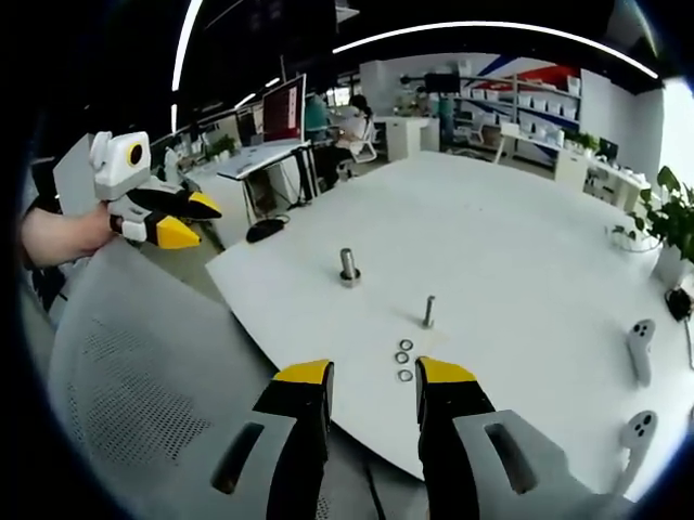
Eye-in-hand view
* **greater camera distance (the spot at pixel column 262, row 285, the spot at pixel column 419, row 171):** The spot at pixel column 419, row 171
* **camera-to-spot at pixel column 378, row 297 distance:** 35 cm
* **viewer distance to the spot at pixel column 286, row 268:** 44 cm
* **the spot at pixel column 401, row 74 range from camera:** 432 cm
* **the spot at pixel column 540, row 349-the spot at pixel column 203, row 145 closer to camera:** The spot at pixel column 540, row 349
